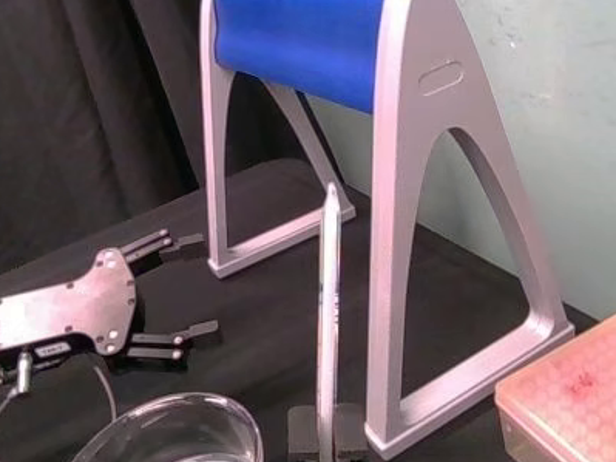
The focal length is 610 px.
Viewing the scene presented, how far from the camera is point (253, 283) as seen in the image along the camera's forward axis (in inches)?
23.48

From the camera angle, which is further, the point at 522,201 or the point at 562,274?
the point at 562,274

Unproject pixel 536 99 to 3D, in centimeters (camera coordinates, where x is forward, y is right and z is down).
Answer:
(77.1, 28.9, -16.7)

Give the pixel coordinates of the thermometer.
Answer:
(328, 319)

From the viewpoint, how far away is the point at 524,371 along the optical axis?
0.351 m

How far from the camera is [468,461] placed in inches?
14.73

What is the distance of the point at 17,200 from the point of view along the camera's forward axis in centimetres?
125.1

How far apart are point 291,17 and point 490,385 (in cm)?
27.5

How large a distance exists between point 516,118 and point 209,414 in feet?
2.170

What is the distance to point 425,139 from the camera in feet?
1.031

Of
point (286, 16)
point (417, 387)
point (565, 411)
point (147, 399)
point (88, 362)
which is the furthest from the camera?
point (88, 362)

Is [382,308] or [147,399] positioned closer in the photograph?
[382,308]

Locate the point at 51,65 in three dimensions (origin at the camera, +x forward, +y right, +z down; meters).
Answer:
(1.075, -0.466, -0.301)

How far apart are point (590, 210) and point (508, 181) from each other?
0.484 meters

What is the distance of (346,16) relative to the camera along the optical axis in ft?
1.106

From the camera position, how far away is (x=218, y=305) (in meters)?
0.579

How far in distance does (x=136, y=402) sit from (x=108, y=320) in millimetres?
125

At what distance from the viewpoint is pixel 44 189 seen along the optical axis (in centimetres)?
124.8
